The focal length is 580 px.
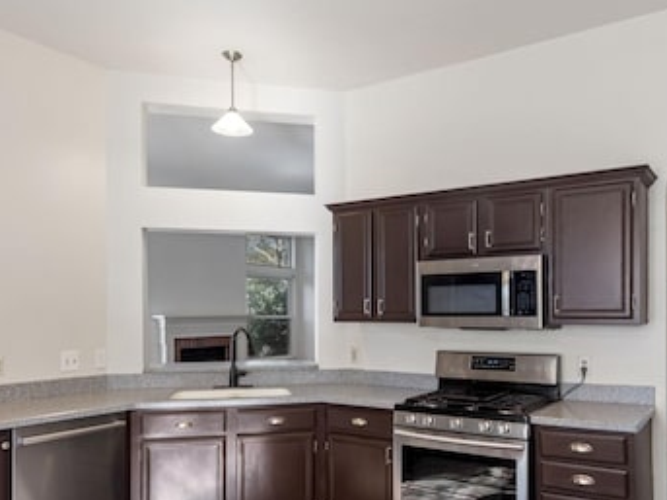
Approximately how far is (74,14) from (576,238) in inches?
119

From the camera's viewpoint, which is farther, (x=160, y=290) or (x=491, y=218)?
(x=160, y=290)

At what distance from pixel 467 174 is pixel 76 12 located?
97.2 inches

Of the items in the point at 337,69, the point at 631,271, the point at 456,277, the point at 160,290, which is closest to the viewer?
the point at 631,271

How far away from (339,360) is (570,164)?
2.05 meters

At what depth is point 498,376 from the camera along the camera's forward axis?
134 inches

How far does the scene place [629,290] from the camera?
2.93m

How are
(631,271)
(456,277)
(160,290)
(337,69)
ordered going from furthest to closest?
1. (160,290)
2. (337,69)
3. (456,277)
4. (631,271)

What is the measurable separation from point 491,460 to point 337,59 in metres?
2.67

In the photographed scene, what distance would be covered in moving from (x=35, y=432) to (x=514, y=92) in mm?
3370

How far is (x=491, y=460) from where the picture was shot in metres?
2.87

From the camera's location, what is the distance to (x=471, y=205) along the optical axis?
137 inches

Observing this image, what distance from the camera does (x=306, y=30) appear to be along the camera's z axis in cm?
356

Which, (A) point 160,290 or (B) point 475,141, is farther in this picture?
(A) point 160,290

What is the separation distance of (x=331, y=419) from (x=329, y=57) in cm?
232

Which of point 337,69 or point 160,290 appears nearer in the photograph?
point 337,69

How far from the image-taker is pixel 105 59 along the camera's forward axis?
159 inches

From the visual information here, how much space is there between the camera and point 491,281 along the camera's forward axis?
3.32m

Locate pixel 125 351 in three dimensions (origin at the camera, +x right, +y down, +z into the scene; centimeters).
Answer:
(-140, 70, 400)

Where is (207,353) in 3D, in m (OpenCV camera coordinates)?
(-1.34, 1.12, 6.27)

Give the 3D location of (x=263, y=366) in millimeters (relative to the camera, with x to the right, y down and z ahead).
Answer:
(-489, 841, 4135)

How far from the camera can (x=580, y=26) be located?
3.44 metres

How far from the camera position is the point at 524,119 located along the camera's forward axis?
12.1ft
